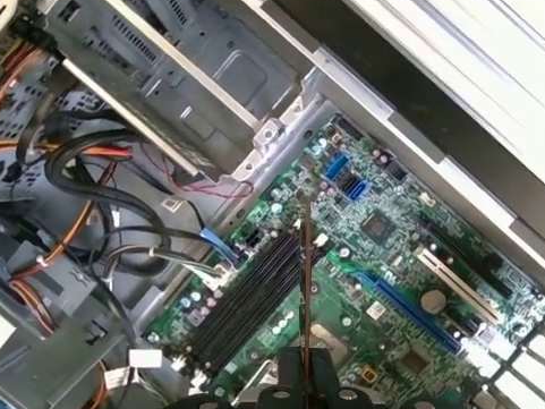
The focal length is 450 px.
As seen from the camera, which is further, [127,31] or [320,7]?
[127,31]

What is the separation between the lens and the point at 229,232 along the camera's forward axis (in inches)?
14.32

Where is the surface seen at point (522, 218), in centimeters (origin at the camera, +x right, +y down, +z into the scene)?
(11.5, 0.6, 20.4)

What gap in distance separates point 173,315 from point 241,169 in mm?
197

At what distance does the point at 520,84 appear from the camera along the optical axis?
1.198ft

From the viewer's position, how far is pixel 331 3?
19.9cm

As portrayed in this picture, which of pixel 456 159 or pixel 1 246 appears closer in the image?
pixel 456 159

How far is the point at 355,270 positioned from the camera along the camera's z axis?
36.3 centimetres

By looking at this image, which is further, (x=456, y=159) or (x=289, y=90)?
(x=289, y=90)

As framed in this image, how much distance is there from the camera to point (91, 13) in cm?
24.3

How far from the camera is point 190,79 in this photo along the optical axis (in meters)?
0.372

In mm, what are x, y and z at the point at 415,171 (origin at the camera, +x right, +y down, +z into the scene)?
(111, -25, 348)

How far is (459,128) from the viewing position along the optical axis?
202 mm

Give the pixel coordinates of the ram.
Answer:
(307, 286)

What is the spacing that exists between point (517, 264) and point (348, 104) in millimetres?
189

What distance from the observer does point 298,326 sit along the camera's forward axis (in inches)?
14.37

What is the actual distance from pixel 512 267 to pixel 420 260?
0.082 m

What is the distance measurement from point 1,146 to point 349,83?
0.728 feet
